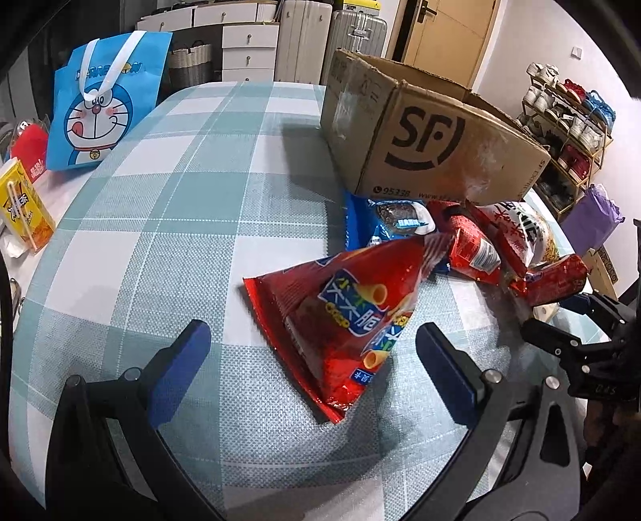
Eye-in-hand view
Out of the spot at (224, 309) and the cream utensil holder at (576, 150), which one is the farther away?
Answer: This photo doesn't show any cream utensil holder.
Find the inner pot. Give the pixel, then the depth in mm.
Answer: I can't see the inner pot here.
